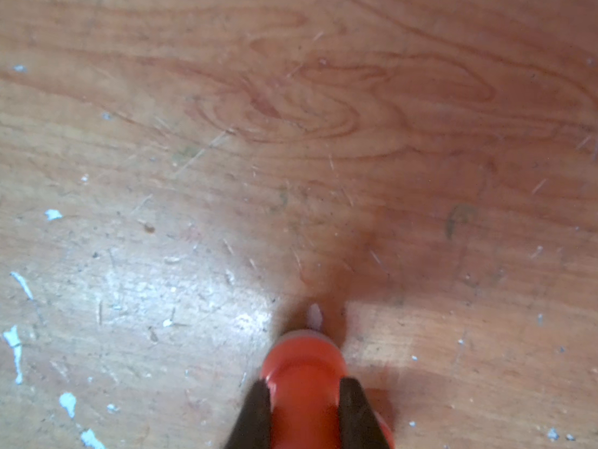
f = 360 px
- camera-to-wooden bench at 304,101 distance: 10.0 cm.
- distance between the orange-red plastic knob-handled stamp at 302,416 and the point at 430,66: 8.9 cm.
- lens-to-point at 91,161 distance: 10.8 cm.
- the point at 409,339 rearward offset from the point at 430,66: 2.8 cm.
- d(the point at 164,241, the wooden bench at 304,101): 5.9 cm.
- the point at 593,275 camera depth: 11.4 cm.
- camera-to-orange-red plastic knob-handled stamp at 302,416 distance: 8.7 cm.
